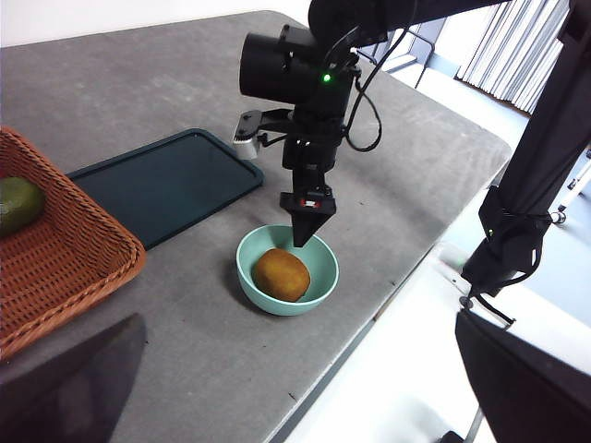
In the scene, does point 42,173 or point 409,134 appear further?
point 409,134

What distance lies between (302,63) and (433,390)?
1.246 feet

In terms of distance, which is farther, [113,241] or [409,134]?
[409,134]

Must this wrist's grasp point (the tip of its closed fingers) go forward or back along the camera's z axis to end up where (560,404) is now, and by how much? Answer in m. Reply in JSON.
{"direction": "back", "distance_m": 0.045}

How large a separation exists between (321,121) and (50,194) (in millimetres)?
318

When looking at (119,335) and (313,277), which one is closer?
(119,335)

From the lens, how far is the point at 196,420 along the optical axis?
1.282 ft

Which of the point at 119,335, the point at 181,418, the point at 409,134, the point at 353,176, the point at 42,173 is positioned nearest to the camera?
the point at 119,335

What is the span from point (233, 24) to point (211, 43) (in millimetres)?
152

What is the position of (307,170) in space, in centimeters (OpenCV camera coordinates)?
(0.6, -5.8, 46.8)

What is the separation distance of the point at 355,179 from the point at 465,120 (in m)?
0.463

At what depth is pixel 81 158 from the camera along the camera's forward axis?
1.964 feet

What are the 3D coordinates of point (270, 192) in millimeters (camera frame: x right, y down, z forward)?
(-50, -46, 651)

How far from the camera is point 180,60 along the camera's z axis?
0.877 m

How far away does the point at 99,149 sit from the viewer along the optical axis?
621 mm

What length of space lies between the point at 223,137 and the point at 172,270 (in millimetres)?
305

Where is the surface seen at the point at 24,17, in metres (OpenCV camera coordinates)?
(-0.494, -0.363, 0.742)

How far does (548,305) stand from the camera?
24.43 inches

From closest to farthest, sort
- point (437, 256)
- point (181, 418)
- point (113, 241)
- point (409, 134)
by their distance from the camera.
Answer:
point (181, 418), point (113, 241), point (437, 256), point (409, 134)

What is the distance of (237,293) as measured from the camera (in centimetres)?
50.4

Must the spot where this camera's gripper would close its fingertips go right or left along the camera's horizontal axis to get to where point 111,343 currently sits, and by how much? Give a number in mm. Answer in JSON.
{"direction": "left", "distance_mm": 48}

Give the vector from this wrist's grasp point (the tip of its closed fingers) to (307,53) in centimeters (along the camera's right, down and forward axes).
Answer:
(0.3, -19.0, 27.6)

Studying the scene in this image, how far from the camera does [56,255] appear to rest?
0.464 m

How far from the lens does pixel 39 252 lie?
46.1cm

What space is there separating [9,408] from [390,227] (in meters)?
0.622

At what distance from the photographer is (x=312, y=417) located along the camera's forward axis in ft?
1.377

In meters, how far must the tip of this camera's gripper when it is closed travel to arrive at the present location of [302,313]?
0.368
